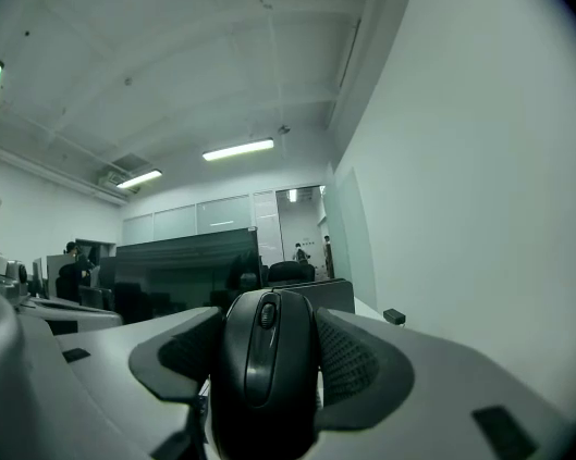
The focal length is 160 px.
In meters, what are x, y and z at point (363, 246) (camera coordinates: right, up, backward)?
(1.158, -0.251, -2.464)

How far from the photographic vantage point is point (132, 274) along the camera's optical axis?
0.494m

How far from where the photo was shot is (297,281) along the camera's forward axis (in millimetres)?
1537

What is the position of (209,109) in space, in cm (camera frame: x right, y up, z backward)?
(-146.4, 237.2, -252.9)

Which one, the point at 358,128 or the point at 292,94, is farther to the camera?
the point at 292,94

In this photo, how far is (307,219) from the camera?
12.166 feet

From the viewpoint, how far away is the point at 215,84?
2.106 meters

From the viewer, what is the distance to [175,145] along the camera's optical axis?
10.391 feet

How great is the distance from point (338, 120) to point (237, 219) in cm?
321.1

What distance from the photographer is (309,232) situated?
3677mm

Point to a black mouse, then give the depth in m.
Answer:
(266, 377), 0.075 m

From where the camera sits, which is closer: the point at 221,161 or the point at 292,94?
the point at 292,94

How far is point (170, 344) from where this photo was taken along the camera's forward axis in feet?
0.186

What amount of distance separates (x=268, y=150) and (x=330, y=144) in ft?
5.083

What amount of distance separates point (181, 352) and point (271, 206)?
3583 millimetres

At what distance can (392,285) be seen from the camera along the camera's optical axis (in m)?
1.786

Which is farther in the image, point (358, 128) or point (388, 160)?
point (358, 128)

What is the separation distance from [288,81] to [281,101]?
741 millimetres
